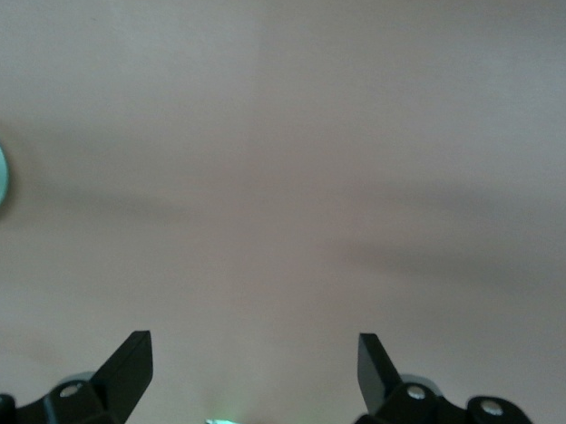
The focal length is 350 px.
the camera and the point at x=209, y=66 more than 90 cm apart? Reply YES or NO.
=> NO
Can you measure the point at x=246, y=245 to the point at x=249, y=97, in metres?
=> 0.21 m
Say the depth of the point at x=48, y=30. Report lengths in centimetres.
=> 47 cm
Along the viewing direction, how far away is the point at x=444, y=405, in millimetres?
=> 103 mm
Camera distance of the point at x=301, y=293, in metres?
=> 0.55 m
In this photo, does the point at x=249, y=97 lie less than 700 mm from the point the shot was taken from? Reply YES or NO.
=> YES
